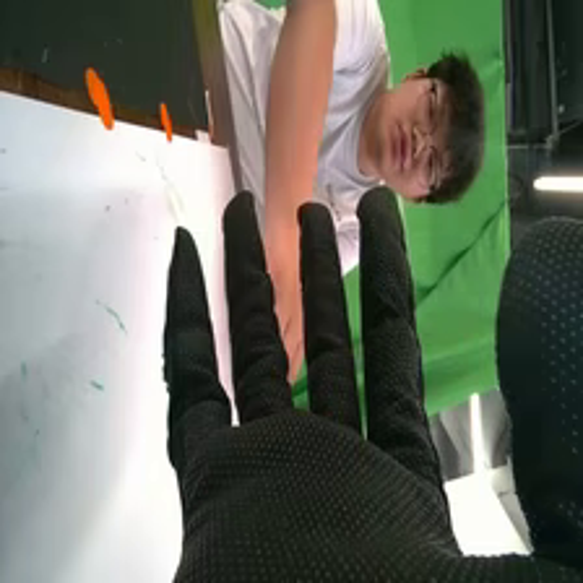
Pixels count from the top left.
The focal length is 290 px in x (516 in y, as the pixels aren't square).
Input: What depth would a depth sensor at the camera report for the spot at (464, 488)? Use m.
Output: Looks like 2.863 m.
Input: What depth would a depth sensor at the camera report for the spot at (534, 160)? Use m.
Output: Looks like 1.881 m.
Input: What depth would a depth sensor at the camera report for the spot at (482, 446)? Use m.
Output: Looks like 2.672 m.
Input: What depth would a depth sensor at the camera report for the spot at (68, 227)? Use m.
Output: Looks like 0.151 m.
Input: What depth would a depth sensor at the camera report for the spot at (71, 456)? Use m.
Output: Looks like 0.139 m.
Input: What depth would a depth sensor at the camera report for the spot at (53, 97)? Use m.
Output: Looks like 0.150 m.
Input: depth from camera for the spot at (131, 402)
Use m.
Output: It's roughly 0.181 m from the lens.
